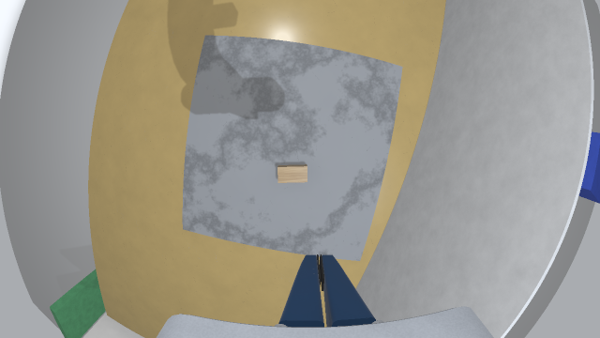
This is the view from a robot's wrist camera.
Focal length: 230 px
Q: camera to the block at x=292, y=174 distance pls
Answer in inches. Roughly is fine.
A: 16 in
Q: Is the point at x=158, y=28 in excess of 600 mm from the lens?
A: no
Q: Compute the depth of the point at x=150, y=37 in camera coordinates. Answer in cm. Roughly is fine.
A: 37 cm
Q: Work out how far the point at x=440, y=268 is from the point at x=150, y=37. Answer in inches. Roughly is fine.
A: 38 in
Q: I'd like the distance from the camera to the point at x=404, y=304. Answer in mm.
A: 665 mm
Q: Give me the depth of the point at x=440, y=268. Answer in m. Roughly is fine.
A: 0.57 m
